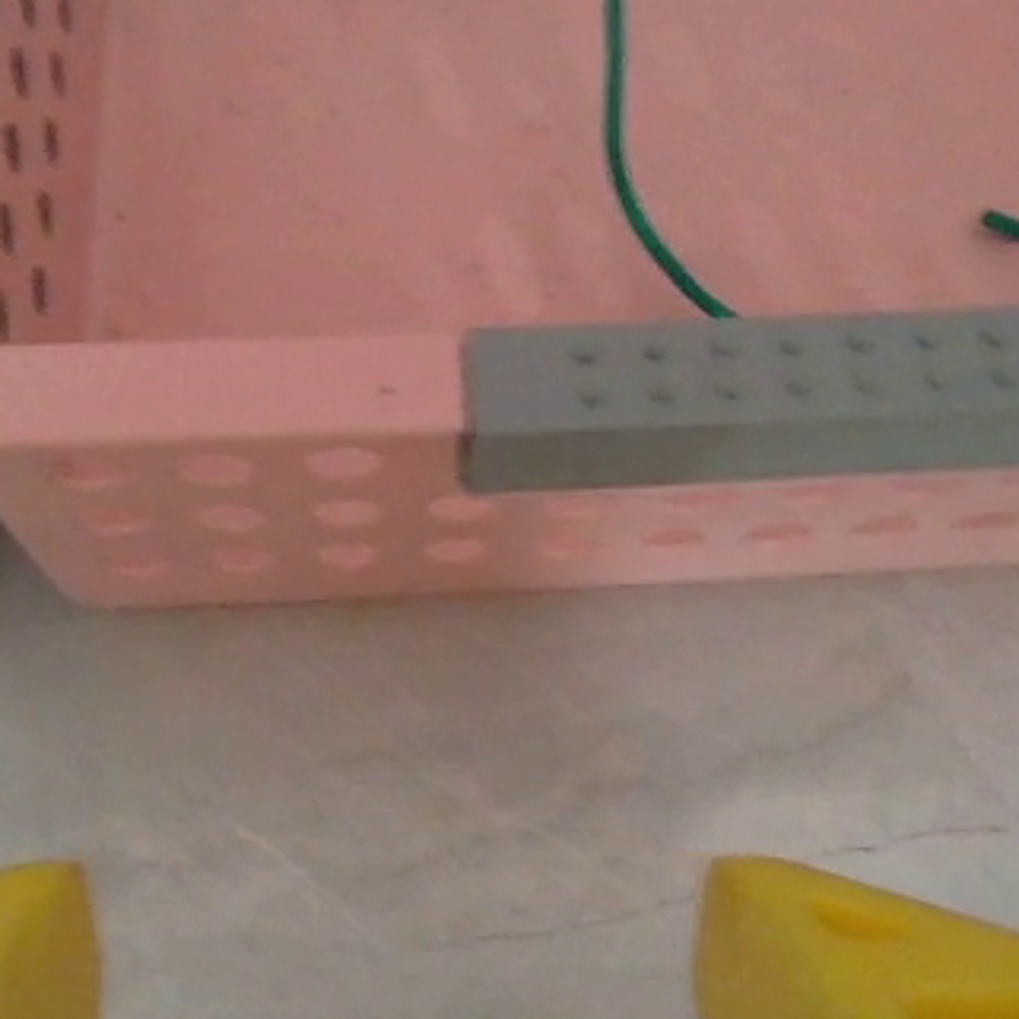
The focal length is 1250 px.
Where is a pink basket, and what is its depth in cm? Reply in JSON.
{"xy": [182, 166], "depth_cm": 22.8}
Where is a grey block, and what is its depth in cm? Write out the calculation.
Position in the image: (696, 401)
Edge pixels: (891, 315), (898, 470)
Apparent span = √((898 - 891)² + (470 - 315)²) = 155 px
Real span ≈ 1.5 cm
Depth = focal length · real span / apparent span = 1250 · 1.5 / 155 = 12.1 cm
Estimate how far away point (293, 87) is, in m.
0.236
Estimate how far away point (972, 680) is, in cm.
18.5
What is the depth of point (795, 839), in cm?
17.5
